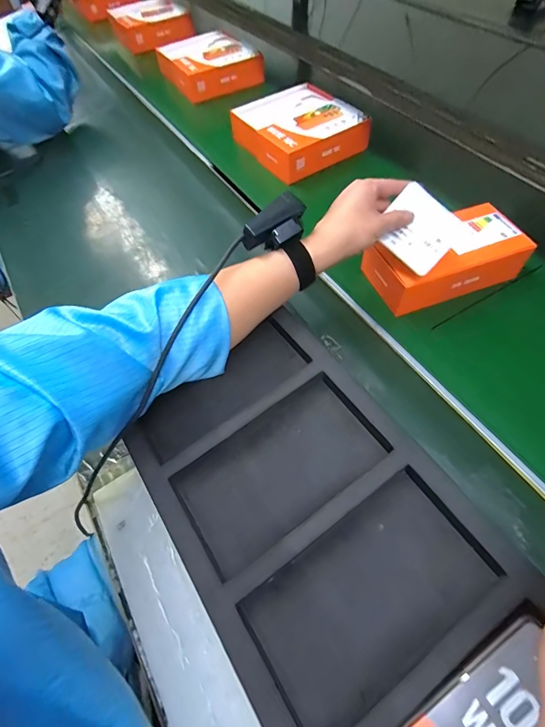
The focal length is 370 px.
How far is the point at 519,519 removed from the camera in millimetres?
343

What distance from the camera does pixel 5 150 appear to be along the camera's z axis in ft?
2.473

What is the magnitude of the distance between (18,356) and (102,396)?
0.061 m

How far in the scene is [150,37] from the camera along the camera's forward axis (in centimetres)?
97.0

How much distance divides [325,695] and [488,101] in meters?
1.563

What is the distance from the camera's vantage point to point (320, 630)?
277 millimetres

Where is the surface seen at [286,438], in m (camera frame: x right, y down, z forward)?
(0.013, 0.073, 0.357)

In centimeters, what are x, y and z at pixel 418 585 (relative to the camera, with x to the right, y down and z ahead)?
(11.2, 17.0, 28.2)

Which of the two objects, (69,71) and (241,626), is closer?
(241,626)

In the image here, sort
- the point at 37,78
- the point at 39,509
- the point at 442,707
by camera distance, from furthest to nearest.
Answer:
the point at 39,509, the point at 37,78, the point at 442,707

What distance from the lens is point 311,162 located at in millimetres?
644

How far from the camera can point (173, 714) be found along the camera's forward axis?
30.2cm

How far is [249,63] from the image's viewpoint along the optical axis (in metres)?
0.828

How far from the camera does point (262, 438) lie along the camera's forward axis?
361mm

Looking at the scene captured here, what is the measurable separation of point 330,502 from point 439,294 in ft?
1.030

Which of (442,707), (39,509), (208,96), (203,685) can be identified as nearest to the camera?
(442,707)

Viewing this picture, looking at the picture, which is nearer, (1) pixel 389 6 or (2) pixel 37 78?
(2) pixel 37 78

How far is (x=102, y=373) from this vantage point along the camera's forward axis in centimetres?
28.9

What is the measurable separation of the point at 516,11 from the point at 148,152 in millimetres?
1144

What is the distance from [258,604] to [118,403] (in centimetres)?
19.6

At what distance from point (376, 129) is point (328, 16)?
3.000 feet

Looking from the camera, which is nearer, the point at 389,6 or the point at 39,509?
the point at 39,509

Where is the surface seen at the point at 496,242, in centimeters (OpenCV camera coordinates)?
(28.5, -15.4, 46.7)
